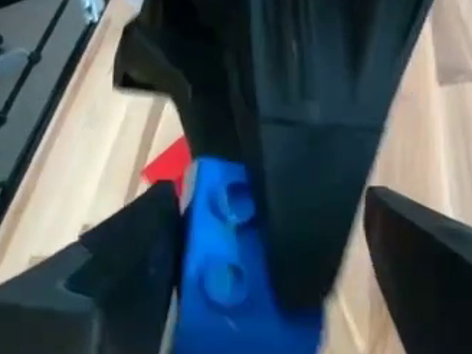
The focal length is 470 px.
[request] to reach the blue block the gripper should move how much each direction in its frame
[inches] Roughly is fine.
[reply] left 0; down 1; back 1
